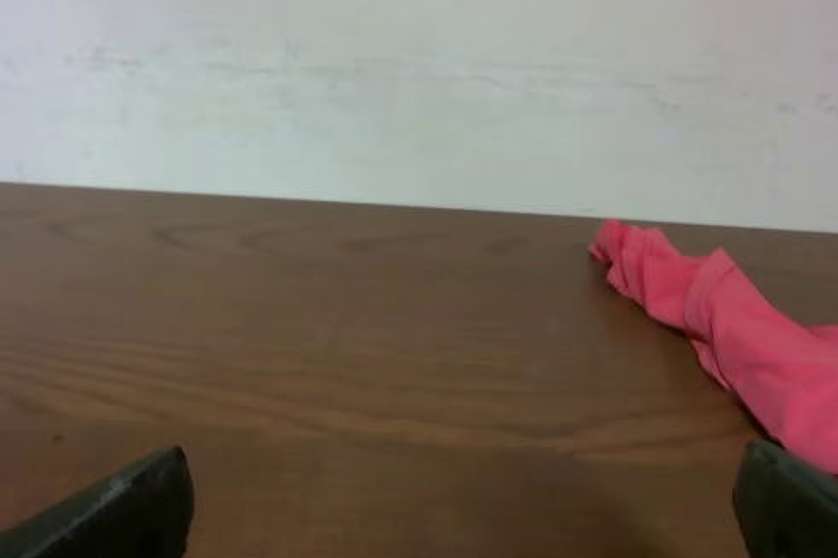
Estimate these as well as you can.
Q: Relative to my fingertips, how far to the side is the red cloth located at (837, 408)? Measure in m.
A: Right 0.20 m.
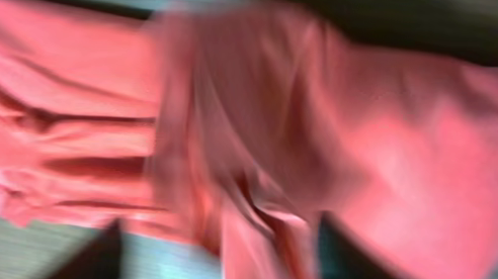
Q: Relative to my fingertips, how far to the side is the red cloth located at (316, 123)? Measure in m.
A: Right 0.05 m.
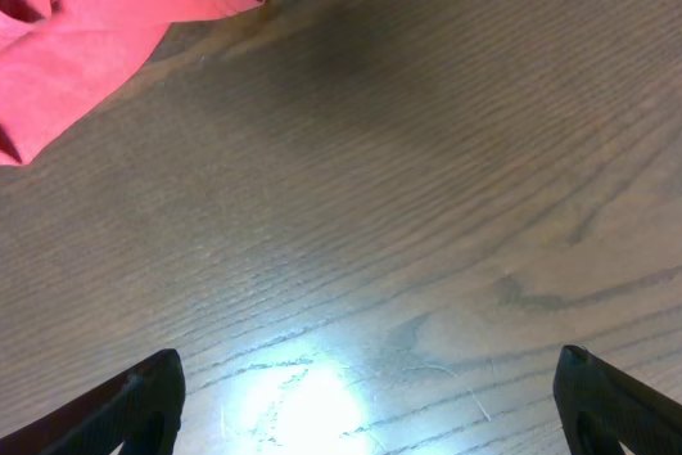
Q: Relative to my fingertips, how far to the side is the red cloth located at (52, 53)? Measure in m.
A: Left 0.17 m.
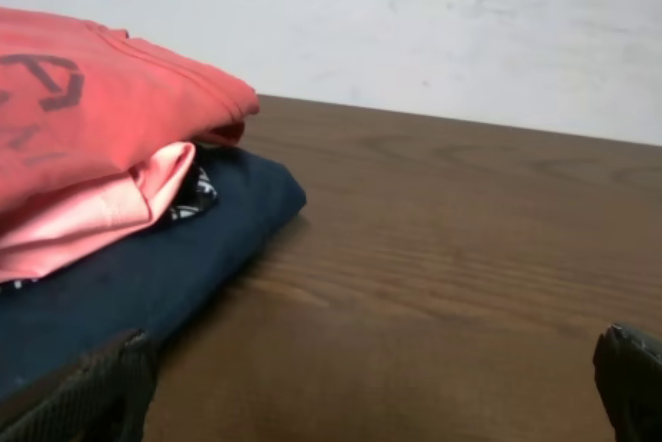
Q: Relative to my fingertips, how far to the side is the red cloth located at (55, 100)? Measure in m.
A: Left 0.16 m.
